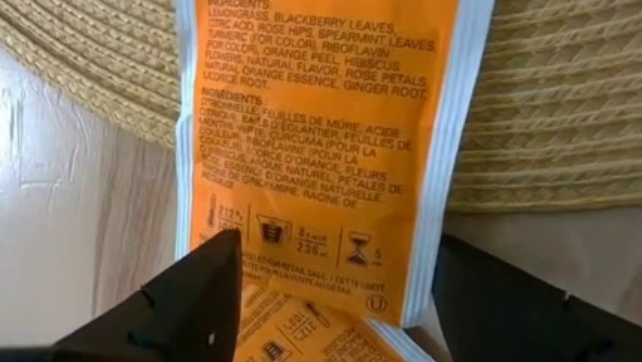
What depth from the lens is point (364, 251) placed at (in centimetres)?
10.1

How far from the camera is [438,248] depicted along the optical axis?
10.0 centimetres

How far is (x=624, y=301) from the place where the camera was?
0.098 m

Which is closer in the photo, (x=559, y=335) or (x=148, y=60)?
(x=559, y=335)

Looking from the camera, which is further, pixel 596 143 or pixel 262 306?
pixel 262 306

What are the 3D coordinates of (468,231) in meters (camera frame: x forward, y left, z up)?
(0.103, -0.031, -0.011)

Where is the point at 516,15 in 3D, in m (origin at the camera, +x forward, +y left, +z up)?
(0.085, -0.034, 0.029)

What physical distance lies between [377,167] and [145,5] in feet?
0.213

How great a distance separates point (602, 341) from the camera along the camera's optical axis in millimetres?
64

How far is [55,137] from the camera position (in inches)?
5.22

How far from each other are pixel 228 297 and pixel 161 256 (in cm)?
5.2

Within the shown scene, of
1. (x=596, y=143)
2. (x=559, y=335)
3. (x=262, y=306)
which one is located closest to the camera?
(x=559, y=335)

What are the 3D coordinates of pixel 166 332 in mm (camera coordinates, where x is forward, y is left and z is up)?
(62, 20, -20)

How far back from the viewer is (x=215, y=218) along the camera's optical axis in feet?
0.371

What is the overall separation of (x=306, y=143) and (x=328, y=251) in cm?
2.3

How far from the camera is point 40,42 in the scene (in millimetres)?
122

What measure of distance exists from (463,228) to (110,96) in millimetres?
91

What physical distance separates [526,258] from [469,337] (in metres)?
0.024

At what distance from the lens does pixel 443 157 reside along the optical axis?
0.093 m

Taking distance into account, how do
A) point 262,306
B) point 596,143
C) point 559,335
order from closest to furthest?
point 559,335 < point 596,143 < point 262,306

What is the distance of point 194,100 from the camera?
0.354 ft

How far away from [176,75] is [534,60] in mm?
76
